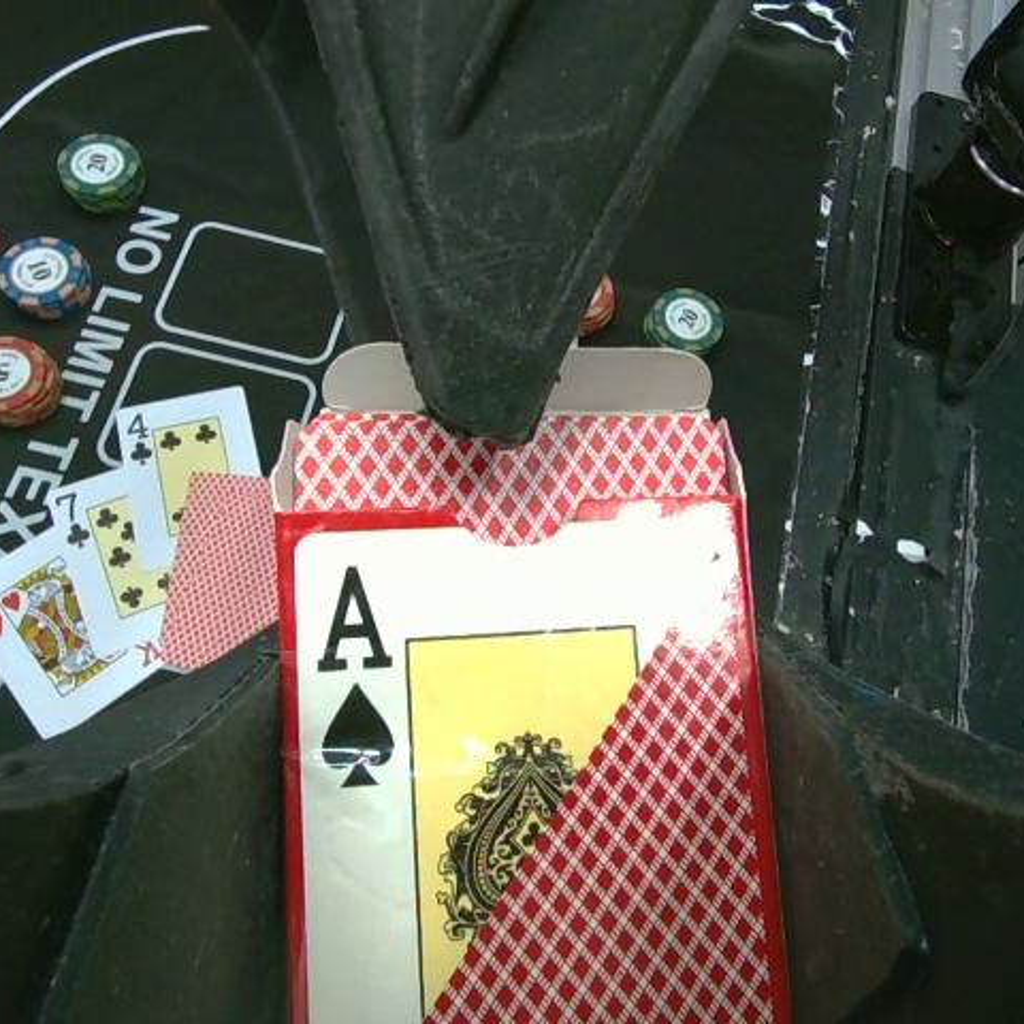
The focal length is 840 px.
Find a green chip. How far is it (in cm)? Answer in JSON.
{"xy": [683, 321], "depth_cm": 46.5}
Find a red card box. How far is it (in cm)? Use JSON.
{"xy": [636, 916], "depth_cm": 5.3}
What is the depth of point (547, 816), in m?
0.10
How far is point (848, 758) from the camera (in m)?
0.08
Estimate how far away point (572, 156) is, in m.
0.10
